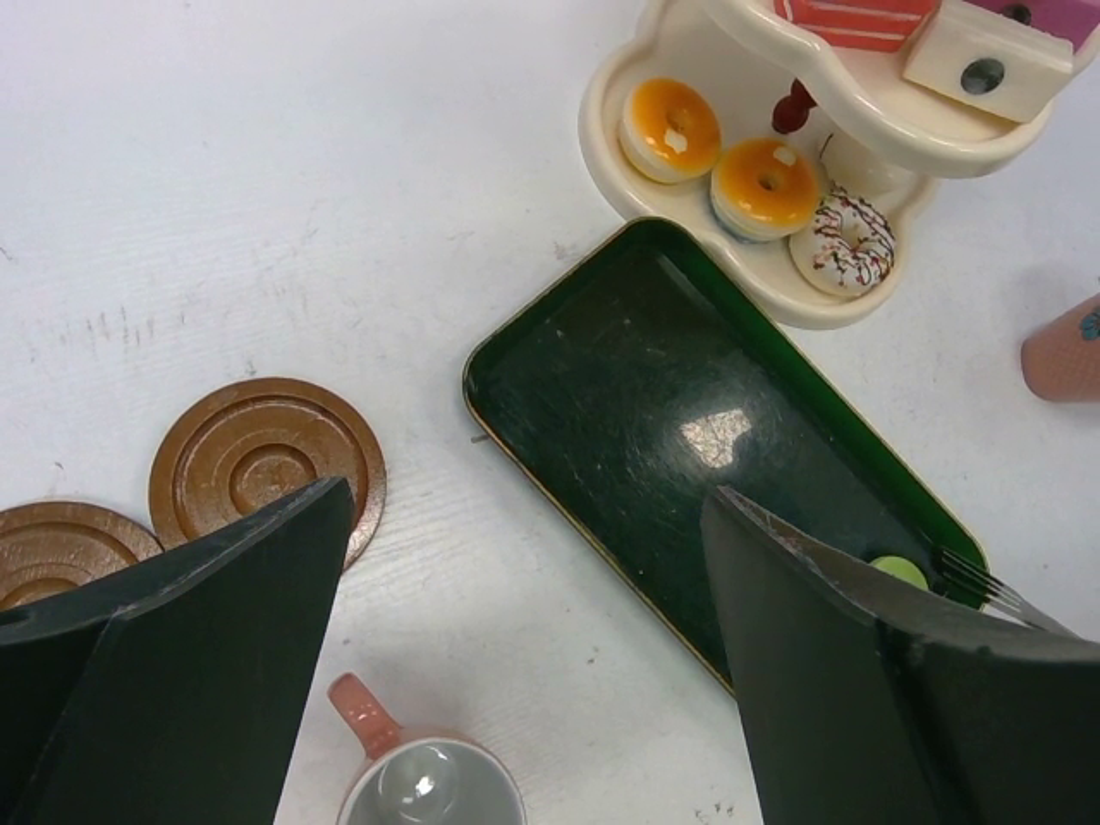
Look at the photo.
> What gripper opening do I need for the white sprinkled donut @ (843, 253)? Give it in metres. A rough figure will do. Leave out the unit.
0.06
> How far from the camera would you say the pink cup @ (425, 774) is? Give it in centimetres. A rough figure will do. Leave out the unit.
30
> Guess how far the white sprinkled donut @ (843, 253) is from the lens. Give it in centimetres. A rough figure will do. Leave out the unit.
42
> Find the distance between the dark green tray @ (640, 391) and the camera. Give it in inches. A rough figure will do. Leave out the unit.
16
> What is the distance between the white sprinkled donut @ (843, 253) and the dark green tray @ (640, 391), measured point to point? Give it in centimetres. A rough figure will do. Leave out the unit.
16
